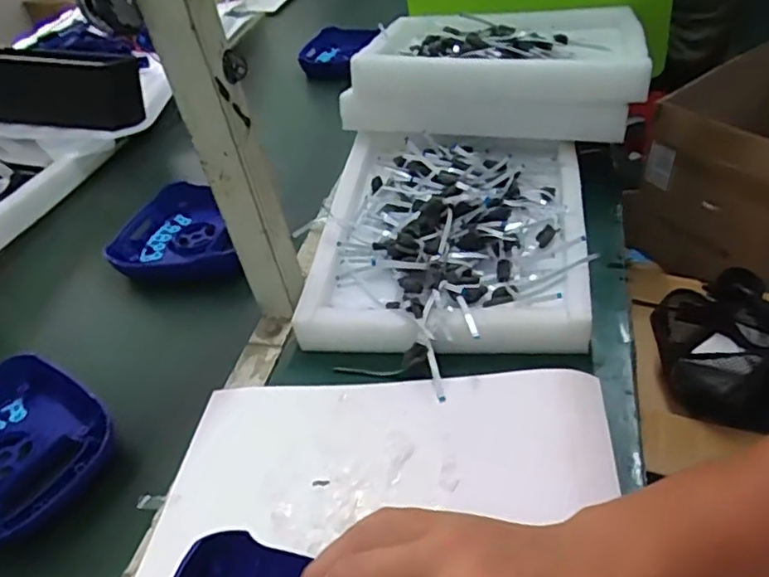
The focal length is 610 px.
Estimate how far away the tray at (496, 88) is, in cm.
82.0
